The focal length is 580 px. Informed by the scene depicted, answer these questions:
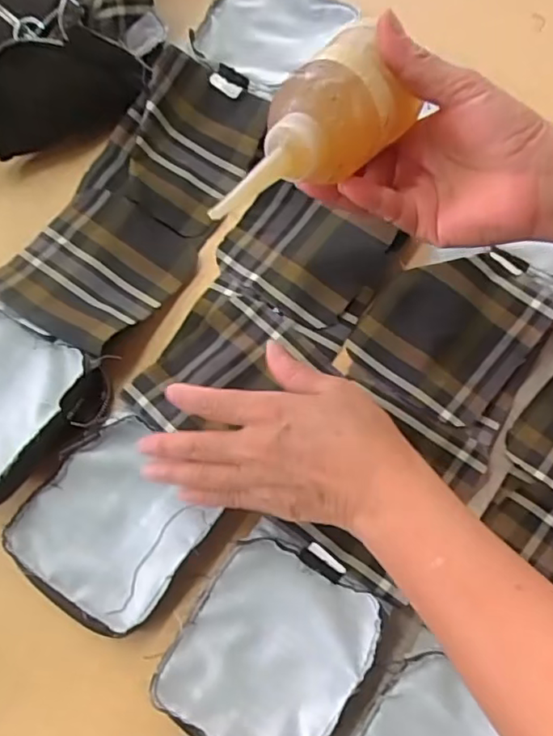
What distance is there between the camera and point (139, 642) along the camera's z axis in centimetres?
38.6

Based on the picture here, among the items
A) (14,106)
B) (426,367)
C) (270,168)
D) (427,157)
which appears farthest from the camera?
(14,106)

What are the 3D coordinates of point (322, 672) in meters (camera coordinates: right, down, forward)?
(0.030, 0.198, 0.360)

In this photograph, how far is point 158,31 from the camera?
0.539 metres

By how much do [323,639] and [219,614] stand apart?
7.0cm

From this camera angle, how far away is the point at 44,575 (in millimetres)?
388

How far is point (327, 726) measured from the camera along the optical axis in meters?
0.344

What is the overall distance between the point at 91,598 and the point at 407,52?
0.381m

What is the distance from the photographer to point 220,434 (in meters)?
0.355

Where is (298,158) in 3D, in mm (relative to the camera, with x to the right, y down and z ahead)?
(11, -102, 295)

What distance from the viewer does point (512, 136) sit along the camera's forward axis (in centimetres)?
31.0

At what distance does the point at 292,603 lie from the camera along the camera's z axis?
376 mm

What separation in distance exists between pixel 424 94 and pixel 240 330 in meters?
0.205

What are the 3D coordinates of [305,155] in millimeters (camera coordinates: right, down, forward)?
(15, -104, 295)

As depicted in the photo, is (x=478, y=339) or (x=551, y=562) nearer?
(x=551, y=562)

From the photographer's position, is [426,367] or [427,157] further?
[426,367]

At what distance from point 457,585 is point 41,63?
1.569ft

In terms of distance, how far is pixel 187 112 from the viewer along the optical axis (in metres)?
0.506

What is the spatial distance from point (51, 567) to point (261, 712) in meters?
0.171

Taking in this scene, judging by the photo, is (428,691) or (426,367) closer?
(428,691)

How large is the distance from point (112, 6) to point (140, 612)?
0.469m

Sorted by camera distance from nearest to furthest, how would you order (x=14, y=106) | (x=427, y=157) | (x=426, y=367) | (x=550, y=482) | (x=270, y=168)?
(x=270, y=168)
(x=427, y=157)
(x=550, y=482)
(x=426, y=367)
(x=14, y=106)

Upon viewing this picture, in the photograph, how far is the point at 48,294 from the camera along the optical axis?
44.5cm
